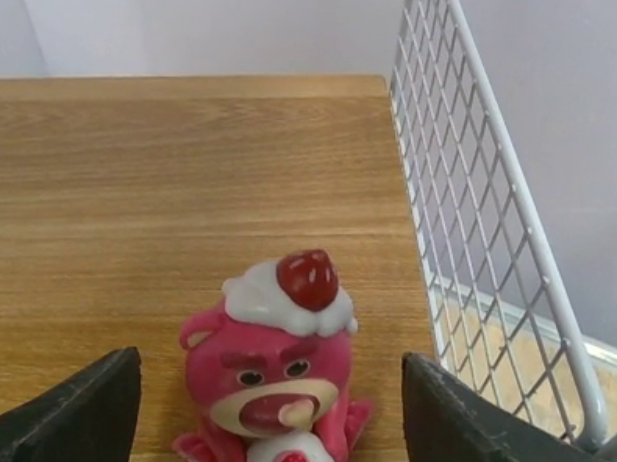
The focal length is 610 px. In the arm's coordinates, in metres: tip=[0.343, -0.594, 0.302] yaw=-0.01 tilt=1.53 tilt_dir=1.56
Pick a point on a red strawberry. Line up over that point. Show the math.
Red strawberry: pixel (308, 275)
Where the gripper would land: (268, 364)
Offset right in the picture ≈ 0.010 m
Offset up in the picture ≈ -0.002 m
Picture right, in the arm's axes = (cos(yaw), sin(yaw)) = (cos(-0.01), sin(-0.01)) = (1.000, -0.010)
Picture up, in the arm's axes = (-sin(yaw), cos(yaw)) = (0.010, 1.000)
Move = offset right · picture right + offset up · picture up = 0.010 · (1.000, -0.010) + (-0.002) · (0.010, 1.000) = (0.010, -0.002) m
Target = tip + move = (0.343, -0.594) + (0.010, -0.002) = (0.353, -0.596) m
Distance to move = √(0.010² + (-0.002)²) = 0.010 m
Lined up before the move (within 0.02 m)? 0.010 < 0.02, so yes
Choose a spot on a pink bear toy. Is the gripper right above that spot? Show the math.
Pink bear toy: pixel (269, 351)
Where the gripper would land: (268, 364)
Offset right in the picture ≈ 0.002 m
Offset up in the picture ≈ -0.012 m (measured parallel to the ground, though from here the point appears above the landing spot)
Picture right, in the arm's axes = (cos(yaw), sin(yaw)) = (cos(-0.01), sin(-0.01)) = (1.000, -0.010)
Picture up, in the arm's axes = (-sin(yaw), cos(yaw)) = (0.010, 1.000)
Move = offset right · picture right + offset up · picture up = 0.002 · (1.000, -0.010) + (-0.012) · (0.010, 1.000) = (0.002, -0.012) m
Target = tip + move = (0.343, -0.594) + (0.002, -0.012) = (0.345, -0.606) m
Distance to move = √(0.002² + (-0.012)²) = 0.012 m
Lined up (within 0.02 m)? 0.012 < 0.02, so yes
